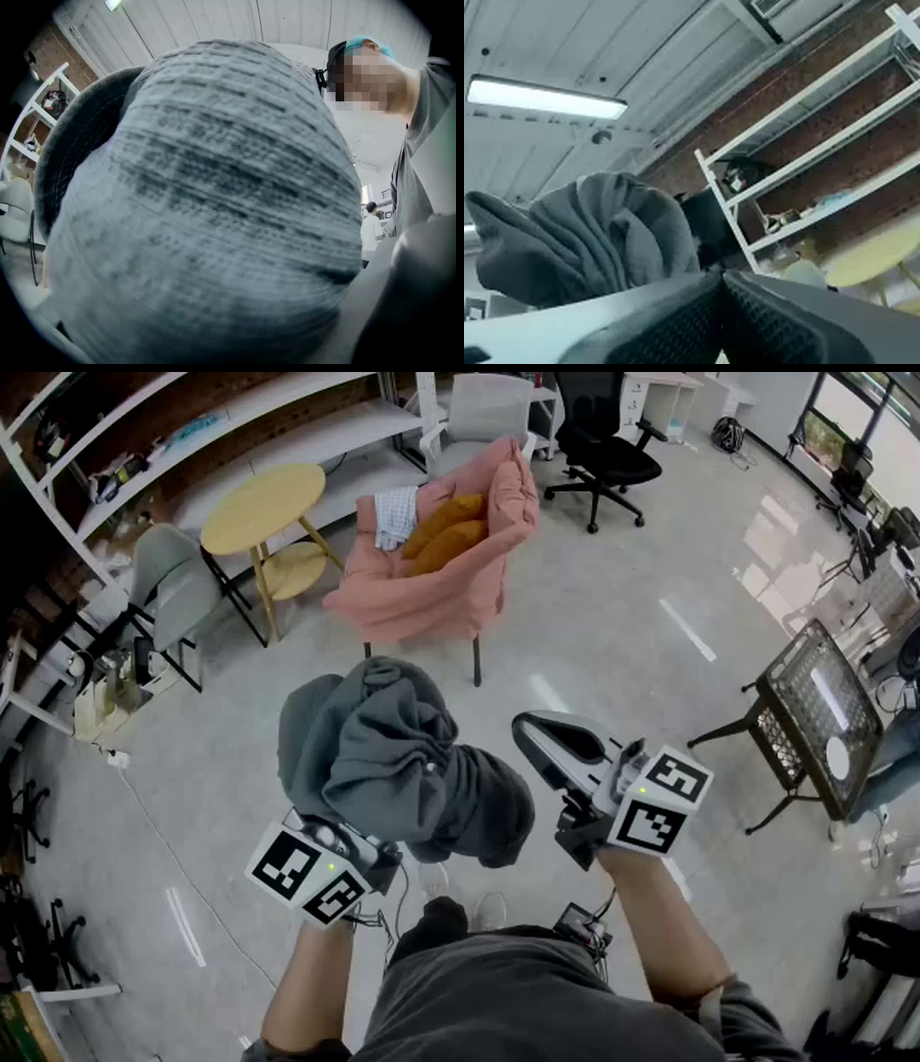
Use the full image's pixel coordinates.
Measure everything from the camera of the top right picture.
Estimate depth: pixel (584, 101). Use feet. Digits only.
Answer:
6.4
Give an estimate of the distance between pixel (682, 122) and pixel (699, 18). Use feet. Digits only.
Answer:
4.9
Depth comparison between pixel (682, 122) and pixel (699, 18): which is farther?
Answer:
pixel (682, 122)
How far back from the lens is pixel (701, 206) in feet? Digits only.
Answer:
9.5
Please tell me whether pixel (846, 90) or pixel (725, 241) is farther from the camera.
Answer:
pixel (725, 241)
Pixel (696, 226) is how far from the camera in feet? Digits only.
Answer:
9.7
